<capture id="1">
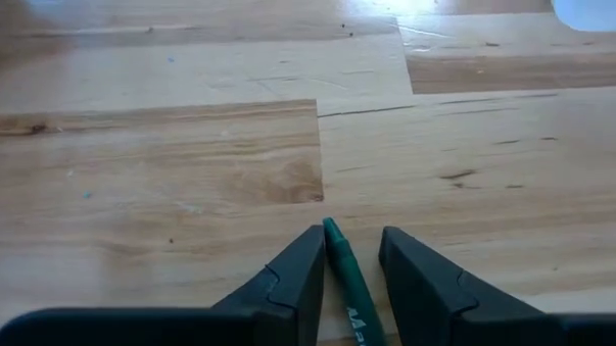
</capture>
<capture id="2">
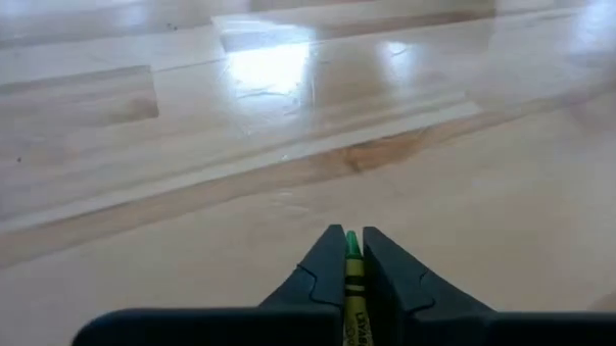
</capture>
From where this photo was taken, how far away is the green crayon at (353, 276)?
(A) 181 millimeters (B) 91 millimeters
B
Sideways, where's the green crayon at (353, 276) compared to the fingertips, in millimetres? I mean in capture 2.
3 millimeters left
